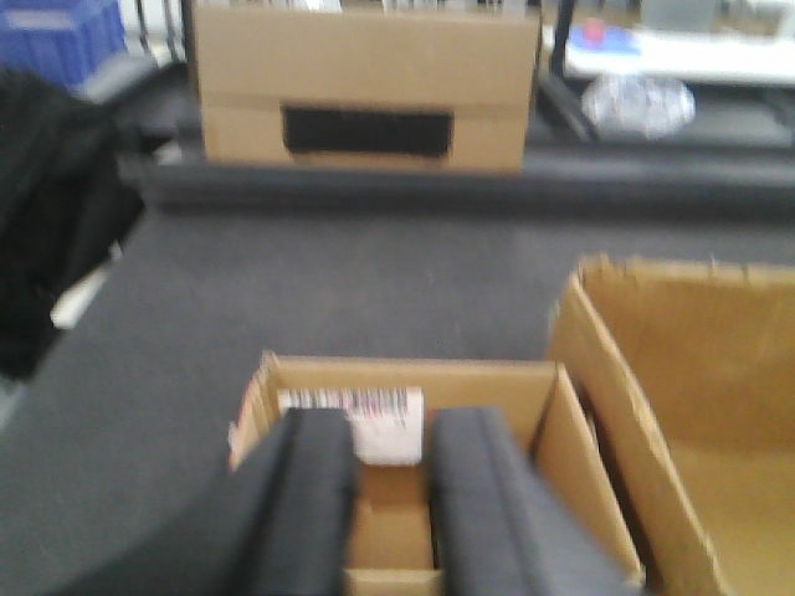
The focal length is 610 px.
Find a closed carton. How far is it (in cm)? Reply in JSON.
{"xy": [365, 75], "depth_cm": 85.3}
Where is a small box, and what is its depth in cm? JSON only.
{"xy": [558, 422], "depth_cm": 42.2}
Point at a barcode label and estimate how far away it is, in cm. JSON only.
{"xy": [373, 415], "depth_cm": 41.4}
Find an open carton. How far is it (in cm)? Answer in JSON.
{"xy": [696, 373], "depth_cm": 52.6}
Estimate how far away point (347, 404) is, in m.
0.414
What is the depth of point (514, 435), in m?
0.458
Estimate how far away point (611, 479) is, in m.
0.419
